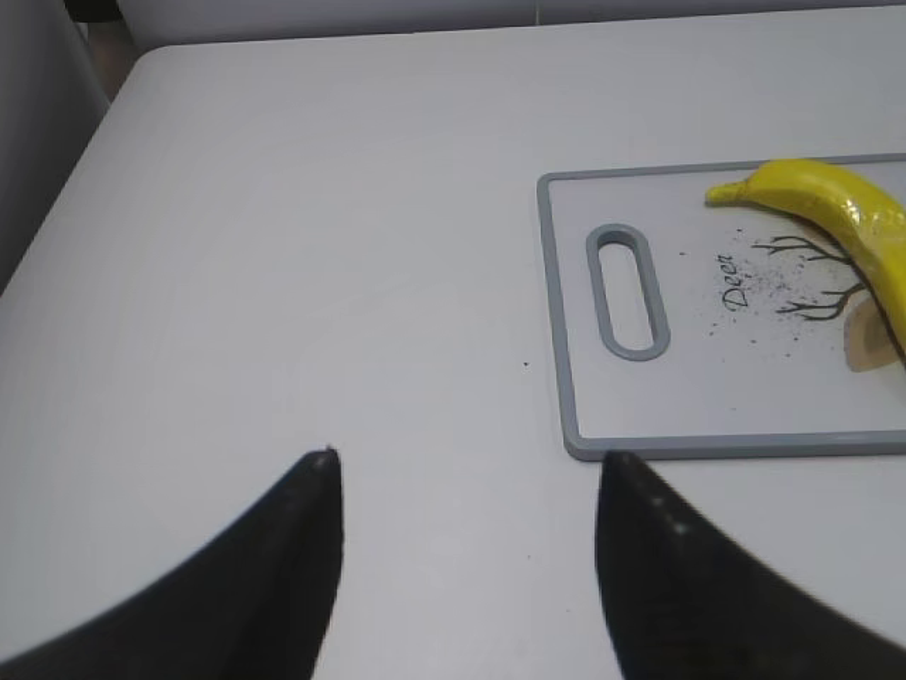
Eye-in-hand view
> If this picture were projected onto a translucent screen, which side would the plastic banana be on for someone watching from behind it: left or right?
Left
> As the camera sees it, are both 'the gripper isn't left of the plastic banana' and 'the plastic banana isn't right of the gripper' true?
No
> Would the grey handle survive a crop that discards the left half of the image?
Yes
